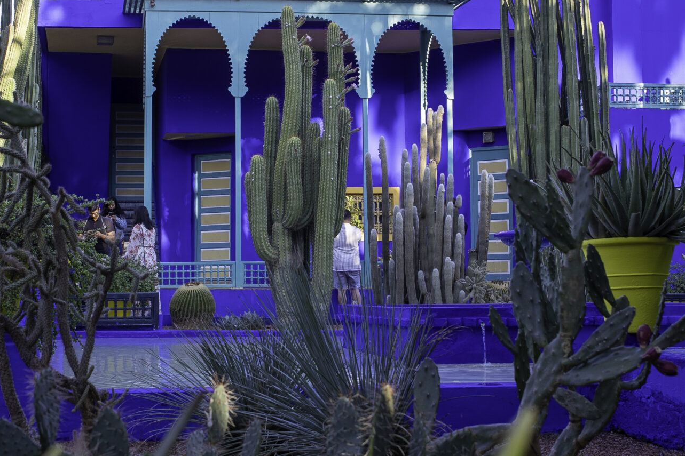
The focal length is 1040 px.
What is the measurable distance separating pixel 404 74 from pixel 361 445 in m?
15.8

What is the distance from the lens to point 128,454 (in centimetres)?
197

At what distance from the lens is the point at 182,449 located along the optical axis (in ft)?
15.0

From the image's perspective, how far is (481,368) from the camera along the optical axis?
6379 millimetres

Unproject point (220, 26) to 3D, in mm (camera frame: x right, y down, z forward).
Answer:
(-1863, -3078, 15587)

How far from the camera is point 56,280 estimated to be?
4470 millimetres

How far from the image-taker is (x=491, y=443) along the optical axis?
8.98 feet

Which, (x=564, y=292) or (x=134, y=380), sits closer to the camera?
(x=564, y=292)

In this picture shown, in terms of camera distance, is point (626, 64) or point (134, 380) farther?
point (626, 64)

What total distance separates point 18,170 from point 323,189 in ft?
23.7

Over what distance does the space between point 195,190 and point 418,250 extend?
7191mm

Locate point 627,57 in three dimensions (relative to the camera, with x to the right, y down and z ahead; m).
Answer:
(4.70, -2.85, 17.47)

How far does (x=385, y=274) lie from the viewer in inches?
387

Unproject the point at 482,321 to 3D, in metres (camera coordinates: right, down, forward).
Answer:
(0.89, 0.60, 6.81)

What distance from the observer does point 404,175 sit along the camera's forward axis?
38.5 ft

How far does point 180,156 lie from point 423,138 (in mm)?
5358

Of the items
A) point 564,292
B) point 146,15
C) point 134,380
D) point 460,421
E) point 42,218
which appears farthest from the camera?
point 146,15

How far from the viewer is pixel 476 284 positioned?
36.2 ft

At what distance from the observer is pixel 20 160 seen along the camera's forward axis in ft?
11.8

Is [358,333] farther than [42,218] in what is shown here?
Yes

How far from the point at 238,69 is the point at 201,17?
0.99m

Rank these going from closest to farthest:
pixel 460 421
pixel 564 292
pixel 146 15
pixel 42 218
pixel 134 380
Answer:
pixel 564 292
pixel 42 218
pixel 460 421
pixel 134 380
pixel 146 15

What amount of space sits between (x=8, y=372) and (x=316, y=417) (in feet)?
3.96
